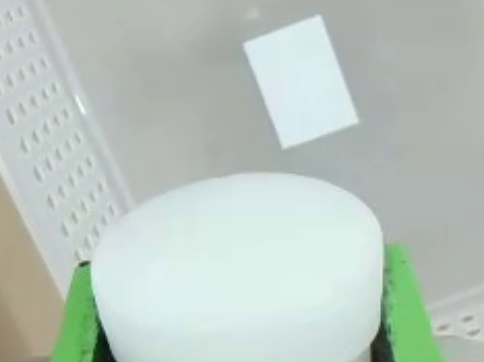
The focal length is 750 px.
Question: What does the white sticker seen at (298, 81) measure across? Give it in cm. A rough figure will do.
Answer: I'd estimate 4 cm.

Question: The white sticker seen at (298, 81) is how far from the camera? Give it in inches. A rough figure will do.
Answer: It's 13 in away.

